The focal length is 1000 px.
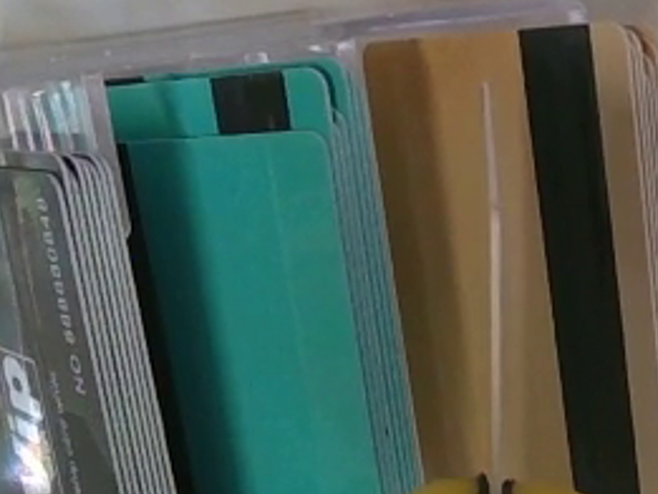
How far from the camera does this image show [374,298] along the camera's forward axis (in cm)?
13.9

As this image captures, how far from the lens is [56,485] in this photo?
0.517 ft

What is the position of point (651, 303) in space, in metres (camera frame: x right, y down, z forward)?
(0.043, 0.008, 0.129)

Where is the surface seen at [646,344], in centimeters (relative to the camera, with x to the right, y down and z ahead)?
(4.3, 1.3, 13.1)

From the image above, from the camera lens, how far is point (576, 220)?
135 mm

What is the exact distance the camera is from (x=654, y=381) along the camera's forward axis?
13.3cm

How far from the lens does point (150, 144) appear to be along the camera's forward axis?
0.149 meters

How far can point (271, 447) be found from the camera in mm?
148

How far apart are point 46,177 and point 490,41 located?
62mm

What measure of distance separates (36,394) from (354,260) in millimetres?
52

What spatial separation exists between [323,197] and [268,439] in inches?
1.46

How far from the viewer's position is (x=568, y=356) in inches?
5.59

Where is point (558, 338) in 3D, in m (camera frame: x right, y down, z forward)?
(0.033, 0.013, 0.142)

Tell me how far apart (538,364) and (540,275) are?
0.014 meters

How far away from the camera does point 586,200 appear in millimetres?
133

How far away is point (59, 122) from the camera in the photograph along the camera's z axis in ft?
0.443

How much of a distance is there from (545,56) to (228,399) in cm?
6.7

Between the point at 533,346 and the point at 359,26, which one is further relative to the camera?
the point at 359,26
